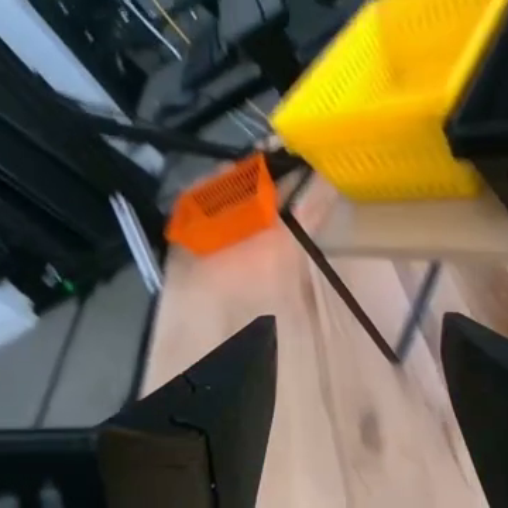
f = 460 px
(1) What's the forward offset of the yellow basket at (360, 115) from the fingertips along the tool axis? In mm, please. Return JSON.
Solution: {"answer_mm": 145}
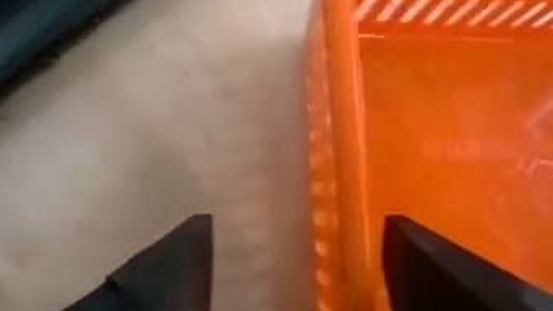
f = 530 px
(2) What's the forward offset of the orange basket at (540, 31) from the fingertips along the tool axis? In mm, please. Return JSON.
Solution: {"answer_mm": 59}
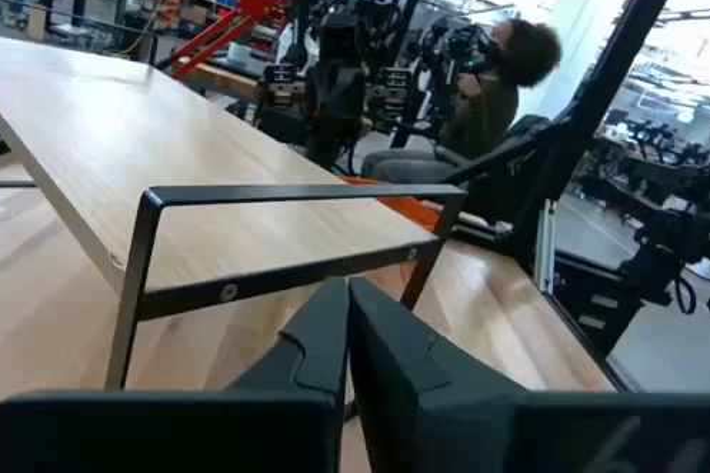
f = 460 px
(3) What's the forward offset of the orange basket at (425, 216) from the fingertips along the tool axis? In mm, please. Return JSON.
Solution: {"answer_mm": 179}
